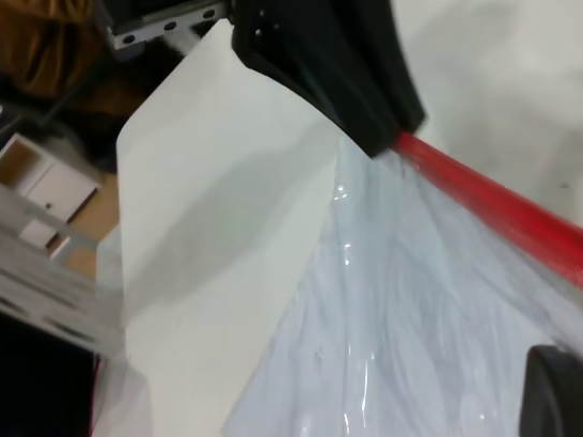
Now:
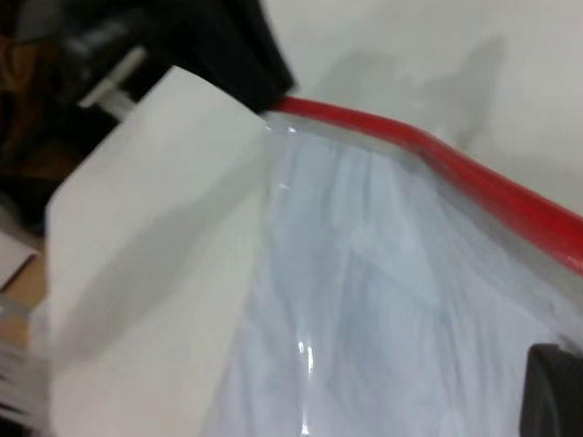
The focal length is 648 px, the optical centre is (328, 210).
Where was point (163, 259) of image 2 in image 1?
[232, 199]
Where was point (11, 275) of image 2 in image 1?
[77, 207]
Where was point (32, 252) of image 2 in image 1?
[96, 186]
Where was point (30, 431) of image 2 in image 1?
[99, 357]
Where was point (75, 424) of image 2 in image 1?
[147, 358]
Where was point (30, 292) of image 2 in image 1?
[95, 224]
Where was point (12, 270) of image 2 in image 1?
[78, 203]
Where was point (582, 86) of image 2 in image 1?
out of view
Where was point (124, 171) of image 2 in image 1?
[190, 109]
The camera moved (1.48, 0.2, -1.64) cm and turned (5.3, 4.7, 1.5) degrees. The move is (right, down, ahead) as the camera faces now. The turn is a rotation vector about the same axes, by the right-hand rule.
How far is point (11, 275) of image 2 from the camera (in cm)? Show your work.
In image 1: (77, 207)
Lens distortion: small
Corrected for the turn = (77, 207) rotated by (-5.3, -4.7, -1.5) degrees = (13, 276)
Shift in x = 13 − 11 = 2 px, too small to triangulate
Depth ≈ 305.7 cm
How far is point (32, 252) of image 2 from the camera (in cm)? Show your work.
In image 1: (96, 186)
Lens distortion: small
Corrected for the turn = (96, 186) rotated by (-5.3, -4.7, -1.5) degrees = (34, 253)
Shift in x = 34 − 32 = 2 px, too small to triangulate
Depth ≈ 303.1 cm
